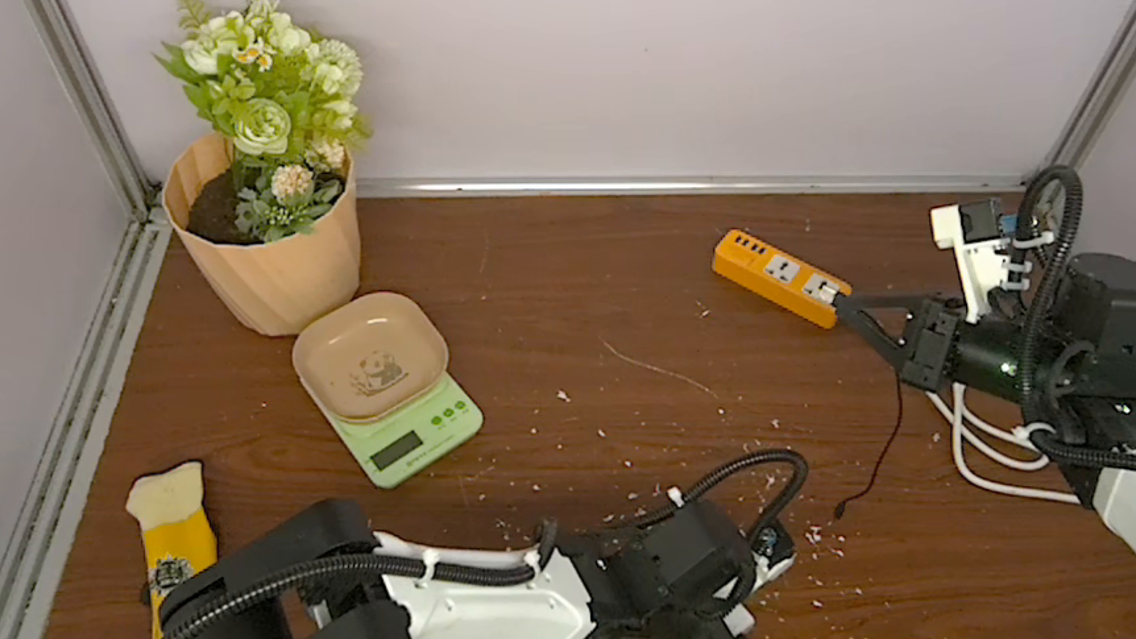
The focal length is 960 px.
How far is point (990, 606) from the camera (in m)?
0.888
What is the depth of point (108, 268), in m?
1.226
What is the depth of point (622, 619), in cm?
63.9
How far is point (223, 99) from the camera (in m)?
0.897
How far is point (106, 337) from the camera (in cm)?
113.9
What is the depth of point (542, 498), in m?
0.965
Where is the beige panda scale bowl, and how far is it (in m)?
(370, 353), 1.029 m
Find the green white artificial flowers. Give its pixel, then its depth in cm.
(285, 100), 94.0 cm
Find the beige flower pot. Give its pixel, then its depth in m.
(310, 281), 0.992 m
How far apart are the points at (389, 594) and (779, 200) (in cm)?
88.7
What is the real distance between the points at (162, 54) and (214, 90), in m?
0.081
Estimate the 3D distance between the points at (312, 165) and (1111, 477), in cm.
77.5
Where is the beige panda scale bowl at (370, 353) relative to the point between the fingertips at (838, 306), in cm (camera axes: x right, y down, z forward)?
-43.0, 5.9, 23.5
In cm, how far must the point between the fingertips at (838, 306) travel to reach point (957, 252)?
10.8
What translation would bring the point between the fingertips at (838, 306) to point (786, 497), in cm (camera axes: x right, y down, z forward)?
-5.9, 14.5, -6.0
